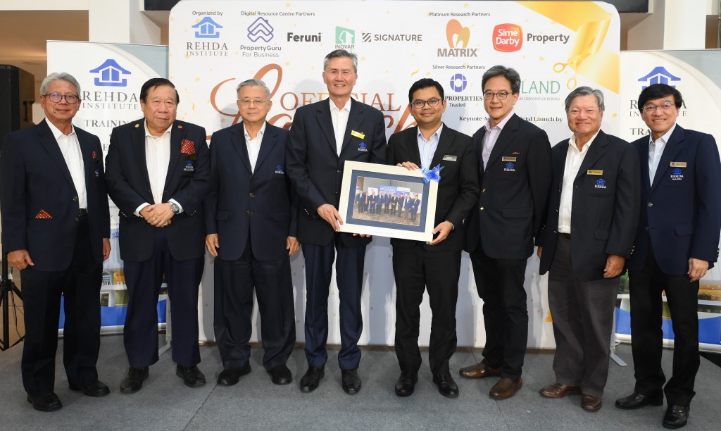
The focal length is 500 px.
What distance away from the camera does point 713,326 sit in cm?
414

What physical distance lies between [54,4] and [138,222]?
152 inches

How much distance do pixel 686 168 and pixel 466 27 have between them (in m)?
1.90

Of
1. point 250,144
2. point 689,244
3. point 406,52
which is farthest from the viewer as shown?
point 406,52

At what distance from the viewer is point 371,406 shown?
293 cm

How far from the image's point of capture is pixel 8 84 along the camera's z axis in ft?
13.8

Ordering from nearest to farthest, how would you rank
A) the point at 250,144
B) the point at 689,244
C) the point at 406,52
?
the point at 689,244, the point at 250,144, the point at 406,52

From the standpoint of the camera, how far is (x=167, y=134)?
123 inches

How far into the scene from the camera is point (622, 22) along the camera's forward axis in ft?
17.9

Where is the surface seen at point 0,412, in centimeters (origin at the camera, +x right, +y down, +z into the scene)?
(-205, 112, 284)

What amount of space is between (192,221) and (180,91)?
1.33 meters

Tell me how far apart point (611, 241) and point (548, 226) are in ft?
1.23

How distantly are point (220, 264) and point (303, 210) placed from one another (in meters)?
0.67

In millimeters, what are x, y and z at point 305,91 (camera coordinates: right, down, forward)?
(-434, -971, 3928)

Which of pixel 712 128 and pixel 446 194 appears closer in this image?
pixel 446 194

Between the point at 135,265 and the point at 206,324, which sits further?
the point at 206,324

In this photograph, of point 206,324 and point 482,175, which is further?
point 206,324

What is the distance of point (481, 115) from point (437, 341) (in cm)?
182

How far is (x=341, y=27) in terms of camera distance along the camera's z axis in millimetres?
3885

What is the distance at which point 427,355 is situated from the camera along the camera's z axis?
3949 mm

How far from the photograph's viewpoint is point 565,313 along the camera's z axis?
3.11 metres

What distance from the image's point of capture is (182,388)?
3.17m

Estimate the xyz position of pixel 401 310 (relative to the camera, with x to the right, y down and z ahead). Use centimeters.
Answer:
(26, 59, 310)
